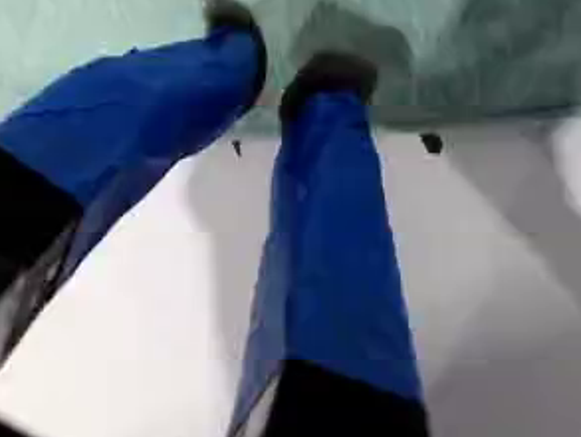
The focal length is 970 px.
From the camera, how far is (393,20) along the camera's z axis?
0.158 meters

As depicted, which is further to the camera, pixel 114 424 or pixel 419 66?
pixel 114 424

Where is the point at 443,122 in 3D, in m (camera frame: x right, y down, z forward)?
(0.026, -0.016, 0.163)

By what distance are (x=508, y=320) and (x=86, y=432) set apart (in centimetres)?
10.1

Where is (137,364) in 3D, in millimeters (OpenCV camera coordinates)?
(-32, 31, 209)

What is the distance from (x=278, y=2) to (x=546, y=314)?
2.78 inches

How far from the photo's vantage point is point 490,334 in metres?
0.174

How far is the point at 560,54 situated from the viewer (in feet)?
0.498

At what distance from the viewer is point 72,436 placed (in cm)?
22.2

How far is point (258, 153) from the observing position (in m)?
0.182

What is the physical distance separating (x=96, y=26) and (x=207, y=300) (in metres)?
0.059

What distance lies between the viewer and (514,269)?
0.169 m

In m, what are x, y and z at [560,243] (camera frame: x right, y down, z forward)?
(0.045, 0.004, 0.164)

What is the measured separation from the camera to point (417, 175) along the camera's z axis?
17.1 centimetres

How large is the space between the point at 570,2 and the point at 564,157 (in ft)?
0.084

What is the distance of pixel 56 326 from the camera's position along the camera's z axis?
0.214m

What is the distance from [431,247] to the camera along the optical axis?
6.84 inches

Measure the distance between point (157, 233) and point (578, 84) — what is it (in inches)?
3.47
